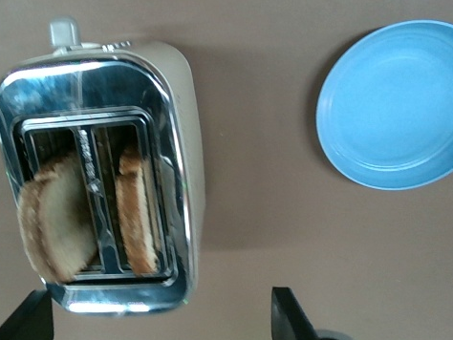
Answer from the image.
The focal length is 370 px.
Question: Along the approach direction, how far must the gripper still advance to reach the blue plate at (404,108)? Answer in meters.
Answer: That'd be 0.283 m.

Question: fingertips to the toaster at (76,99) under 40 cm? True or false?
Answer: true

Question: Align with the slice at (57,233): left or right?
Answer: Confirmed: left.

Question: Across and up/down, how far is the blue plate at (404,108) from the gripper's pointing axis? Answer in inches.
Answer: Move the gripper 10.5 in right and 3.7 in up.

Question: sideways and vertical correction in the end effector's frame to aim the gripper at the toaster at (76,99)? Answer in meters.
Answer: The alignment correction needed for the toaster at (76,99) in gripper coordinates is 0.075 m left and 0.094 m up.

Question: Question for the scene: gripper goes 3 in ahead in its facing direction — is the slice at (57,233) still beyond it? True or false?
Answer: true

